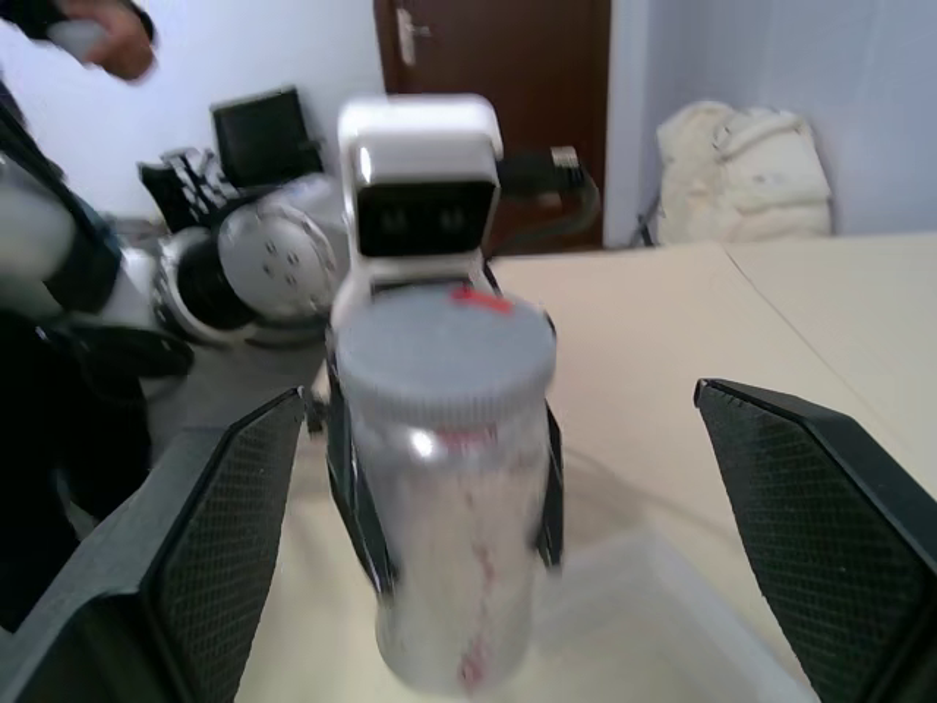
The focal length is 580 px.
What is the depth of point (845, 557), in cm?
6.6
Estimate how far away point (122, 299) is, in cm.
31.4
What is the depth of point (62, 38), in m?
0.76
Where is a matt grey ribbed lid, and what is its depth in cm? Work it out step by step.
Position in the image: (428, 358)
Opposite edges: (337, 356), (555, 356)
Span in the image = 555 − 337 = 218 px
Actual span ≈ 4.5 cm
Depth = focal length × actual span / span in the image = 580 × 4.5 / 218 = 12.0 cm
